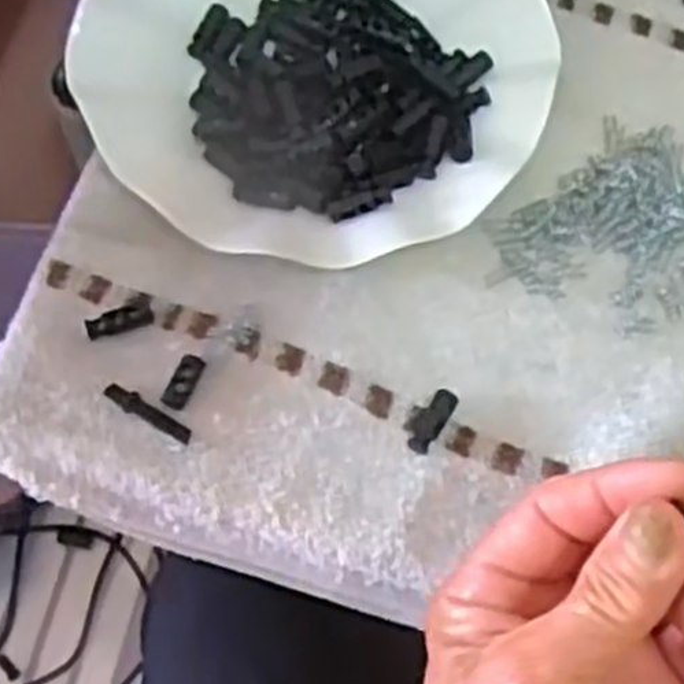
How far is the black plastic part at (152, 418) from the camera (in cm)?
38.6
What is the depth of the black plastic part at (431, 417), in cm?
39.0
